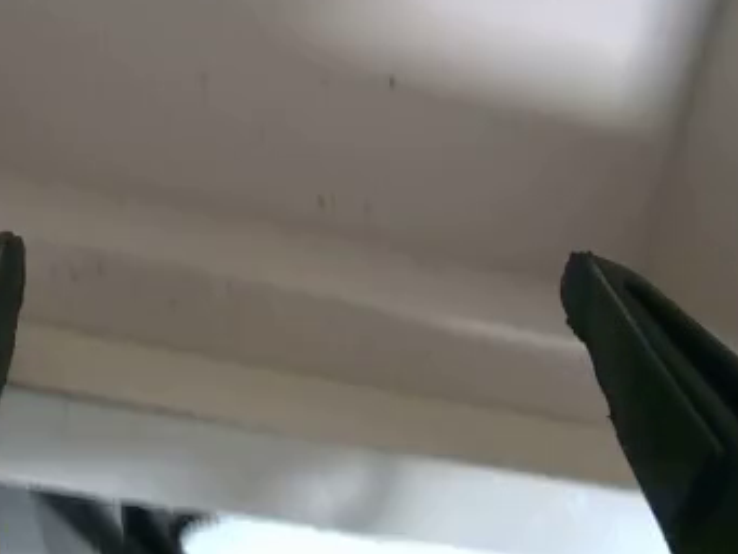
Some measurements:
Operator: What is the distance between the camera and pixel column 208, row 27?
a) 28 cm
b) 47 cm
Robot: a
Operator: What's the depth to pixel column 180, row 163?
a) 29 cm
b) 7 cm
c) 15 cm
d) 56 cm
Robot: a
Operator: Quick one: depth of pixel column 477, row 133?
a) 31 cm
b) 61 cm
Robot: a
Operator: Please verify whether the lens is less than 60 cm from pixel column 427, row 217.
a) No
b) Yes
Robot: b
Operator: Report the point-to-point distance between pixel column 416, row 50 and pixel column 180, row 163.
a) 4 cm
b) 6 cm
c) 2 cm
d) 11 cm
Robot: d
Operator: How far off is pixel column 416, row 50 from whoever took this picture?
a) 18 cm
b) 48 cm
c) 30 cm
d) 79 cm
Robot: c
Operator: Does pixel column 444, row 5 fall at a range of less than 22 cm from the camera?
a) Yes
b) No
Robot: b
